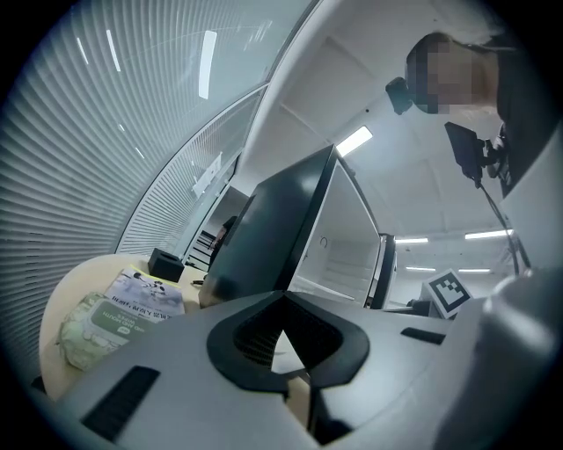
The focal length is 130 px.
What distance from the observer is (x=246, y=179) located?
309.6 centimetres

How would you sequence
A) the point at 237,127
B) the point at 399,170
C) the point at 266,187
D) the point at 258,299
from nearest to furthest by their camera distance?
1. the point at 258,299
2. the point at 266,187
3. the point at 237,127
4. the point at 399,170

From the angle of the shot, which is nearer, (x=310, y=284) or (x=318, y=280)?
(x=310, y=284)

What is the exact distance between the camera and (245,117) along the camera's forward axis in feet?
3.984

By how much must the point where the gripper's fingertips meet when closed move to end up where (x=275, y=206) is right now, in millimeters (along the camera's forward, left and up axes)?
(168, 20, 96)

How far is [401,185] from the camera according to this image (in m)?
2.335

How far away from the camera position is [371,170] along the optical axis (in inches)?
97.57

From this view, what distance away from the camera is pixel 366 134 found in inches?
53.38

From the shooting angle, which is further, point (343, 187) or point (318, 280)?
point (318, 280)

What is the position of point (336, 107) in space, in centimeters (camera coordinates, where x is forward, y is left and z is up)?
(176.3, -96.6, 209.9)

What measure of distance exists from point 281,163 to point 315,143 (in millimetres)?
1004

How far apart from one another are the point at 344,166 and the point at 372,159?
295.3 cm

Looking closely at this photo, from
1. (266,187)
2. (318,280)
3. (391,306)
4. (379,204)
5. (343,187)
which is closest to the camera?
(343,187)

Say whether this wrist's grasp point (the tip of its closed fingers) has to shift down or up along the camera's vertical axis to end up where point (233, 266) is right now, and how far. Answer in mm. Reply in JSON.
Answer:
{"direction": "down", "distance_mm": 35}

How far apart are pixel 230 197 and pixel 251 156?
114.2 cm

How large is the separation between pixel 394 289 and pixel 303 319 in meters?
7.116

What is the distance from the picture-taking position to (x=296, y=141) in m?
2.563

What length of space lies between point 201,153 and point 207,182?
55.5cm

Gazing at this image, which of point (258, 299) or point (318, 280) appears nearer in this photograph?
point (258, 299)

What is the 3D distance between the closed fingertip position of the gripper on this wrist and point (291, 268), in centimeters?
6.3

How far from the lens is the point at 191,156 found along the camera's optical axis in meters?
0.763

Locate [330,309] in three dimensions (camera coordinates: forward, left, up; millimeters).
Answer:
(75, -32, -53)

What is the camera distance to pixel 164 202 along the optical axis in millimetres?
752

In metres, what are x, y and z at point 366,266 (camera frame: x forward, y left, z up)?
(0.425, -0.309, -0.144)

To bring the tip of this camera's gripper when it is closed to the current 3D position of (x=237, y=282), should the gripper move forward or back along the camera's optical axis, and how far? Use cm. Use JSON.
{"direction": "forward", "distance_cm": 11.4}

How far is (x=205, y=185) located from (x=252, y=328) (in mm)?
1643

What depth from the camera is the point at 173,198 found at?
854 millimetres
